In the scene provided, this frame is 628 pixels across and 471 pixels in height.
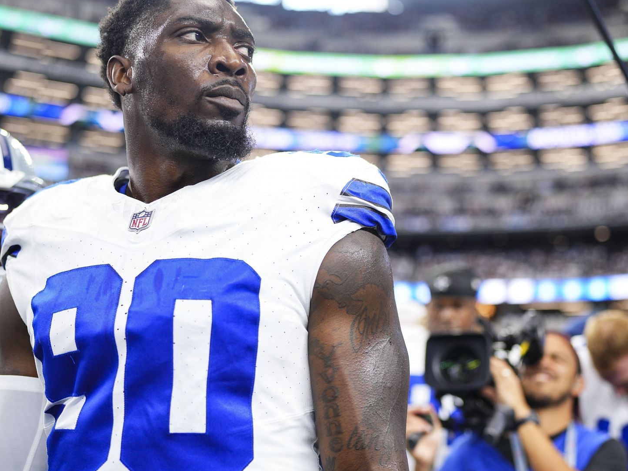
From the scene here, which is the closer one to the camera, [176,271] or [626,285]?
[176,271]

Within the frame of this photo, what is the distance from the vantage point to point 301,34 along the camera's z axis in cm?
3284

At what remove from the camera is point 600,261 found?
2894 centimetres

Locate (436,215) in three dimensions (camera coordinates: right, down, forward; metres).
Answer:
(5.92, -0.97, 31.31)

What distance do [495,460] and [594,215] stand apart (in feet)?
94.4

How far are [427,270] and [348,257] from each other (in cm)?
2952

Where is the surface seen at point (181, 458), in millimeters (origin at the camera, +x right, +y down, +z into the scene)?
(-236, 397, 1164)

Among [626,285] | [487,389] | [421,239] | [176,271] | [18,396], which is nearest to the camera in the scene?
[176,271]

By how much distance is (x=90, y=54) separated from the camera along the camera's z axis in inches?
1077

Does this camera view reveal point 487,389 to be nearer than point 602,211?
Yes

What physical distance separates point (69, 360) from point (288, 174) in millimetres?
599

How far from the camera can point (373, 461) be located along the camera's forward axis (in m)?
1.16

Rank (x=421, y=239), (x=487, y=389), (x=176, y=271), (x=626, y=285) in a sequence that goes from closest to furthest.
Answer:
(x=176, y=271) → (x=487, y=389) → (x=626, y=285) → (x=421, y=239)

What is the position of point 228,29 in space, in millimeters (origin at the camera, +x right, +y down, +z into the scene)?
(-210, -510, 1620)

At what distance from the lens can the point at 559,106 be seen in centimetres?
3073

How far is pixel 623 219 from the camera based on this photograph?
28.2 meters

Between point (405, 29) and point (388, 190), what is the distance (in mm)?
35154

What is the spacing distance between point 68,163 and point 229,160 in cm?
2613

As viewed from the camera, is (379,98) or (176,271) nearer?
(176,271)

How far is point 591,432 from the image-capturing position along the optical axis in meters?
2.78

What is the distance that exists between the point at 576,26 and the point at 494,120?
6.54 meters

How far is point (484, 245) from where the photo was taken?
31.9 meters

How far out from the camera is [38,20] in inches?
1042
